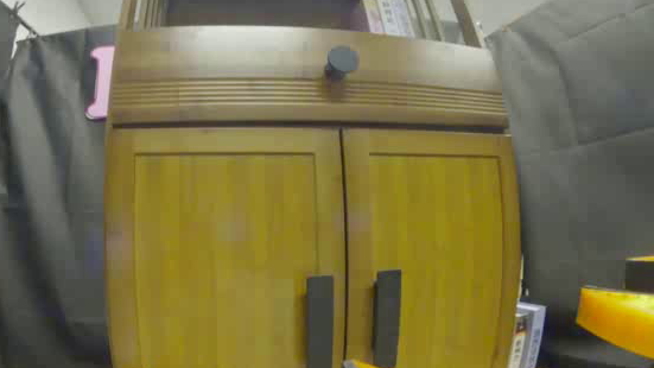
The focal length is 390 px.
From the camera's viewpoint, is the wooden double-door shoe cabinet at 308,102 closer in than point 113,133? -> no
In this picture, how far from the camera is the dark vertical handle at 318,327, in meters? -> It's 0.311 meters away.
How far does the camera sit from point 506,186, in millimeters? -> Estimated at 395 millimeters.
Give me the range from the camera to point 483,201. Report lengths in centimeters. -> Estimated at 38.4 centimeters.
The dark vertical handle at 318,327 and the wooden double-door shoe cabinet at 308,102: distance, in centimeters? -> Around 22.7 centimeters.
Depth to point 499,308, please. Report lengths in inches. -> Roughly 15.1 inches.
